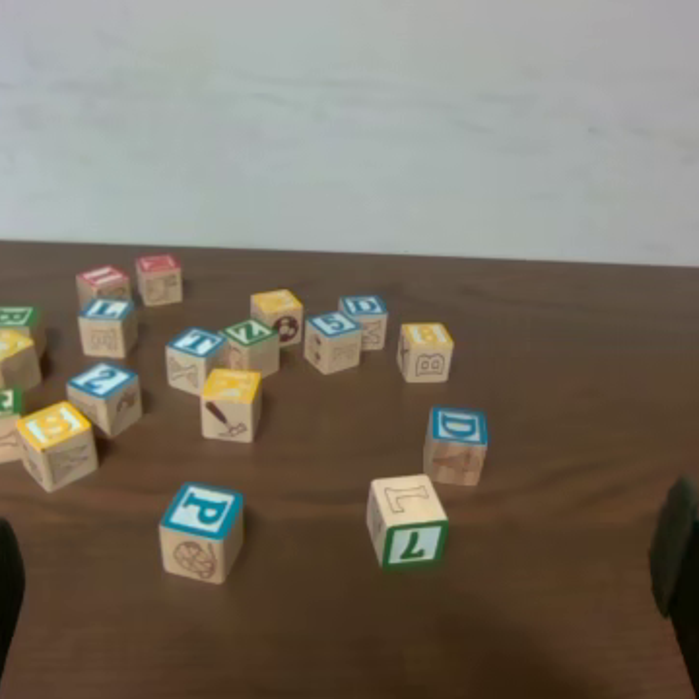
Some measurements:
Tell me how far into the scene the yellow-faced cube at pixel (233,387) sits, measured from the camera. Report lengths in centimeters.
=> 36.3 centimeters
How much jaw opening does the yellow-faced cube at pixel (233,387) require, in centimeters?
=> 3.2 centimeters
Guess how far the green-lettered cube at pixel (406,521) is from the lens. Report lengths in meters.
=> 0.285 meters
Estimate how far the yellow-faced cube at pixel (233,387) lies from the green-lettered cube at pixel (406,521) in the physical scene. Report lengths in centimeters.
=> 13.2 centimeters
